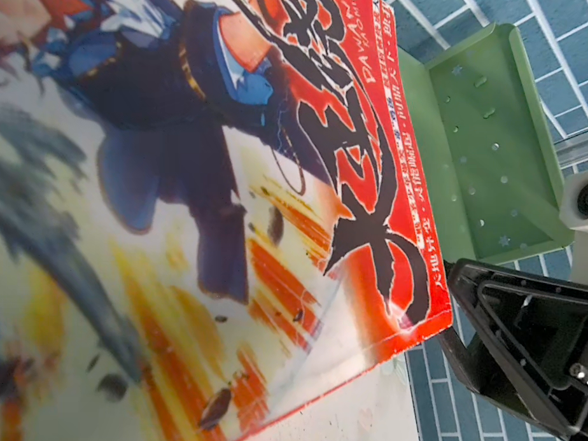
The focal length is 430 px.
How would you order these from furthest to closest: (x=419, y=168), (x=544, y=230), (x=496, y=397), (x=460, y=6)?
(x=460, y=6)
(x=544, y=230)
(x=496, y=397)
(x=419, y=168)

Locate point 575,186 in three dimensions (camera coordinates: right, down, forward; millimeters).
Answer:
(163, -18, 243)

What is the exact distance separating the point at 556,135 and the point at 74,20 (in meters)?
0.770

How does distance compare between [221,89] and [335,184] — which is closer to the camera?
[221,89]

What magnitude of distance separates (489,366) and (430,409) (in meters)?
0.659

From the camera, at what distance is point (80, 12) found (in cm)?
9.1

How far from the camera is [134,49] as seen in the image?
0.323ft

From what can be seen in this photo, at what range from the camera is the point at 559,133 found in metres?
0.684

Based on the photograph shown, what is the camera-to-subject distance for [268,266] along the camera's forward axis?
112mm

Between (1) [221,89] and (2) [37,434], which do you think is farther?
(1) [221,89]

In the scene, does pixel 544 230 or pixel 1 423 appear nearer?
pixel 1 423

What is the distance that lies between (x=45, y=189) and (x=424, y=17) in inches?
16.17

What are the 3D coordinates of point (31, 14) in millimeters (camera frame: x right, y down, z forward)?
(-49, -36, 84)

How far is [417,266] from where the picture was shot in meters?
0.175

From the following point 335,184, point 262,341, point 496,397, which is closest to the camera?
point 262,341

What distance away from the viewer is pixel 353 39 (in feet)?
0.579

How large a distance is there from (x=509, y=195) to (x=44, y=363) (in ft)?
1.311

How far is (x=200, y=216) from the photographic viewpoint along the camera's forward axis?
9.9 centimetres

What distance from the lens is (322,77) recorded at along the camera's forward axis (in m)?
0.152

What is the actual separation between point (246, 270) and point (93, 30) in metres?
0.059

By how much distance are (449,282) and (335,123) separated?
0.305 feet

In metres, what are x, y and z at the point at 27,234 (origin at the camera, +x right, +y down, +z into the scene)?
(-0.044, 0.002, 0.072)

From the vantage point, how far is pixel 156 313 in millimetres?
84
